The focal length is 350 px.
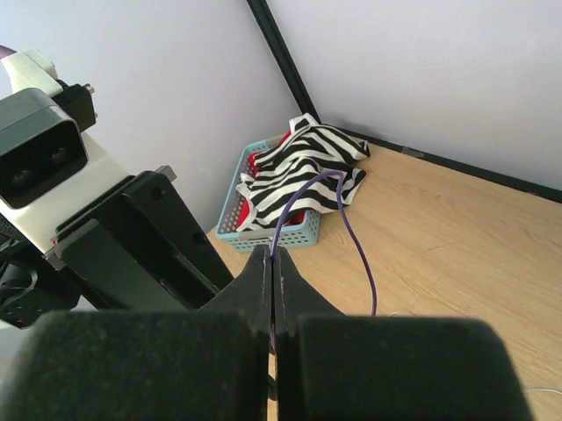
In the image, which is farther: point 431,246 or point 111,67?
point 111,67

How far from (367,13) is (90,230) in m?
0.601

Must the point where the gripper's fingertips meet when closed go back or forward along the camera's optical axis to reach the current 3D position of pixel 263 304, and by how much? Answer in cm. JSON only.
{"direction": "back", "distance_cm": 6.6}

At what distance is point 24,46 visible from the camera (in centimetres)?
58.1

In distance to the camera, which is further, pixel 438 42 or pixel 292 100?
pixel 292 100

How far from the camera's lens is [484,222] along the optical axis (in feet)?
1.865

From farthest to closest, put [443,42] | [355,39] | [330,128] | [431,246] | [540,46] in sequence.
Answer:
[330,128], [355,39], [431,246], [443,42], [540,46]

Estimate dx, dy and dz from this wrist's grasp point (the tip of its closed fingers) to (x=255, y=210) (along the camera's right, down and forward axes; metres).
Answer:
(-0.053, -0.024, 0.603)

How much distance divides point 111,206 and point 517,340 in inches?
20.11

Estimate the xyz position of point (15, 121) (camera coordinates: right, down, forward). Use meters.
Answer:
(-0.111, -0.038, 0.142)

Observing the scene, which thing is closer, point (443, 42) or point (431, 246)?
point (443, 42)

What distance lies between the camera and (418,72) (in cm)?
60.3

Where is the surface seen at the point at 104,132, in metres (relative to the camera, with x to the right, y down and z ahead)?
(-0.368, -0.164, 0.704)

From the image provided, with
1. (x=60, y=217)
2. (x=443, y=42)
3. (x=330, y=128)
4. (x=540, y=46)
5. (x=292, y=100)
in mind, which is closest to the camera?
(x=60, y=217)

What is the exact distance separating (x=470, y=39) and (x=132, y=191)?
20.62 inches

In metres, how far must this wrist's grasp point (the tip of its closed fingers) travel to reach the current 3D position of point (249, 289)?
0.056

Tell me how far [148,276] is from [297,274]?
9.9 cm

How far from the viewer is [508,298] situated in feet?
1.580

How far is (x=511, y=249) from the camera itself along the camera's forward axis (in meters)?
0.522

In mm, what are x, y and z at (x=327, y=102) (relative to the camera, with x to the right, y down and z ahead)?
(116, -290, 904)

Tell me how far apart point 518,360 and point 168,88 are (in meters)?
0.782

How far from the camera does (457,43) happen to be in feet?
1.661

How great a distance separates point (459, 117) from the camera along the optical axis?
610 mm

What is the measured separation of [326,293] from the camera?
62.2 cm

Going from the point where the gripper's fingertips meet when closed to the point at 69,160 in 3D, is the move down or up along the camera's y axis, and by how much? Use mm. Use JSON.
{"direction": "up", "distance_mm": 43}

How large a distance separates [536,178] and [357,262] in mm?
338

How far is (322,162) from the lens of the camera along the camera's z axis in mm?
730
